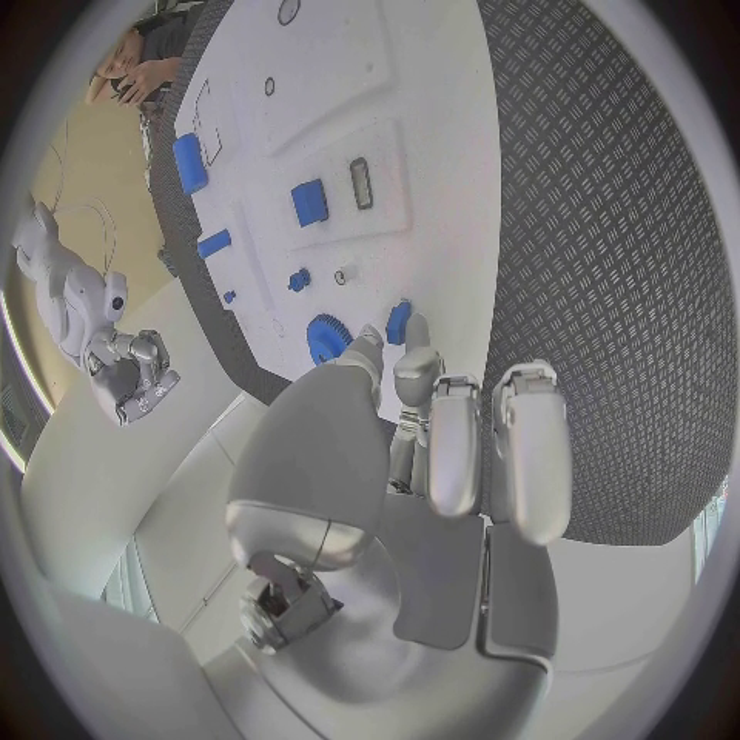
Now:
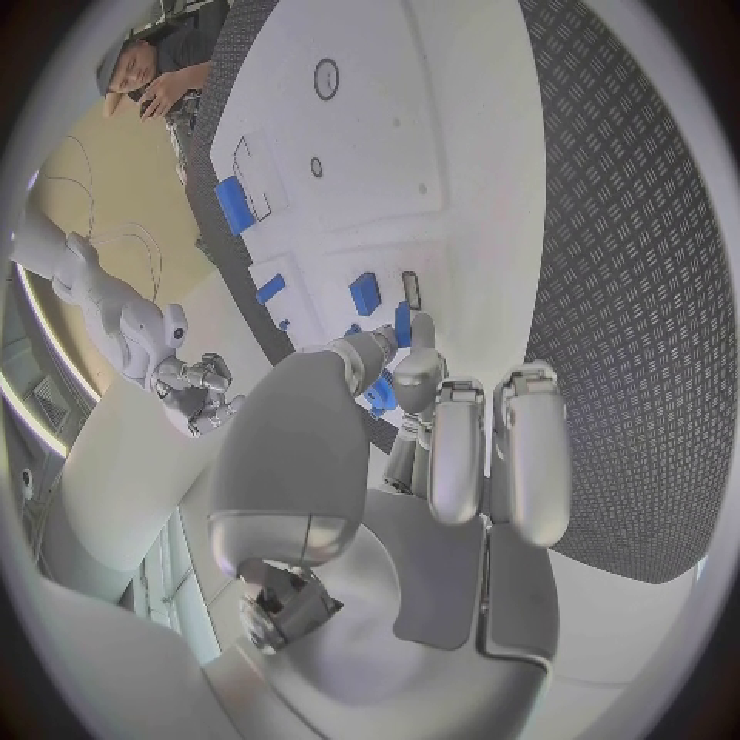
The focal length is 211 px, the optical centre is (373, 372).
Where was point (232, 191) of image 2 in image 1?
[188, 146]
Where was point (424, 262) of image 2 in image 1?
[374, 149]
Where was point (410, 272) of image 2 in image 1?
[359, 159]
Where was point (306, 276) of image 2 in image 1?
[252, 224]
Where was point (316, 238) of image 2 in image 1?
[264, 167]
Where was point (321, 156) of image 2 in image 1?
[275, 75]
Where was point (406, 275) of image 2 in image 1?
[354, 165]
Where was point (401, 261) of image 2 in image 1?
[349, 152]
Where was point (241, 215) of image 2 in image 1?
[194, 170]
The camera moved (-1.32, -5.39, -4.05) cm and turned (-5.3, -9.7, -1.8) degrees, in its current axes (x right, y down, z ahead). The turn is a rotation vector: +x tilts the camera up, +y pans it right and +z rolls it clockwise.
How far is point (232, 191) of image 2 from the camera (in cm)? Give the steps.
Same point in image 1: (188, 146)
Lens distortion: too large to triangulate
Depth by eye ≈ 18.1 cm
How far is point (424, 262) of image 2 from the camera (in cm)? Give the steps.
Same point in image 1: (374, 149)
Lens distortion: too large to triangulate
Depth by eye ≈ 12.0 cm
